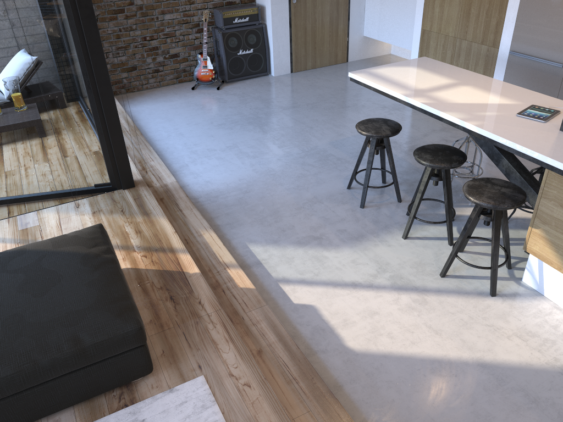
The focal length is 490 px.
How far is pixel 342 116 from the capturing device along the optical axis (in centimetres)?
565

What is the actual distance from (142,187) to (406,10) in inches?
177

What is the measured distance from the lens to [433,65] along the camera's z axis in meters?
4.13

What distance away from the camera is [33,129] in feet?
11.9

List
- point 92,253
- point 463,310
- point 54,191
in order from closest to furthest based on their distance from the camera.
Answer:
point 92,253 → point 463,310 → point 54,191

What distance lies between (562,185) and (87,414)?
2641 mm

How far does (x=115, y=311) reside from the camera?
7.38 feet

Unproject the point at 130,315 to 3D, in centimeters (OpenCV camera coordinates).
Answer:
(-70, 45, 224)

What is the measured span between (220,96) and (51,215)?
3.30 meters

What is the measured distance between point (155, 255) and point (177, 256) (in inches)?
5.7

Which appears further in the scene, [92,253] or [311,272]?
[311,272]

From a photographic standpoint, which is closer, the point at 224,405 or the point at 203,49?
the point at 224,405

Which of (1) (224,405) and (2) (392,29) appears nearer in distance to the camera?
(1) (224,405)

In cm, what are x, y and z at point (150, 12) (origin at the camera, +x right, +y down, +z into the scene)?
(-170, -267, 631)

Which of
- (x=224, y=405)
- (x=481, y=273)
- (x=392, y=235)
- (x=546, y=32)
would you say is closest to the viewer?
(x=224, y=405)

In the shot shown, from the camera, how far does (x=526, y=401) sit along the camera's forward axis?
2.41 metres

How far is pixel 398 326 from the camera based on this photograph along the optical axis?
2.87 metres

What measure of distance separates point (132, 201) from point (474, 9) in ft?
12.5

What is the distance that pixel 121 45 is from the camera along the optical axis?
6330mm

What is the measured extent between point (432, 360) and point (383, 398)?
386 millimetres

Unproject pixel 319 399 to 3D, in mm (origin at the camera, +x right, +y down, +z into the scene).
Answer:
(182, 872, 2351)

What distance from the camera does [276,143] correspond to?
16.7 feet

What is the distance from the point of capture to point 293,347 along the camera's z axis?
2.63 metres
